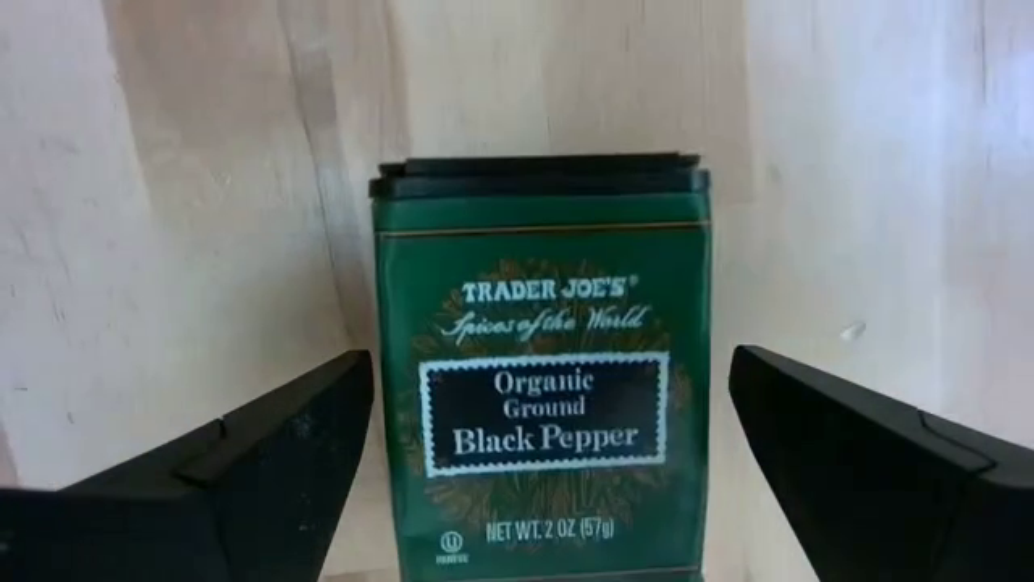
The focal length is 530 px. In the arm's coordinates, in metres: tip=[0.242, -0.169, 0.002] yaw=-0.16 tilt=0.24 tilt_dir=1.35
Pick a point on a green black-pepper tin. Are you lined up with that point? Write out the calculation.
Green black-pepper tin: pixel (542, 372)
Spot straight below the gripper: (565, 377)
Gap right in the image ≈ -0.006 m
Gap up in the image ≈ 0.006 m
Image right, in the arm's axes = (cos(yaw), sin(yaw)) = (cos(-0.16), sin(-0.16)) = (0.987, -0.159)
Image up, in the arm's axes = (-sin(yaw), cos(yaw)) = (0.159, 0.987)
Move = gap right × image right + gap up × image up = -0.006 × (0.987, -0.159) + 0.006 × (0.159, 0.987) = (-0.005, 0.007) m
Goal = tip + move = (0.242, -0.169) + (-0.005, 0.007) = (0.237, -0.162) m
Distance to move = √((-0.005)² + 0.007²) = 0.009 m
Lined up (within 0.02 m)? 0.009 < 0.02, so yes
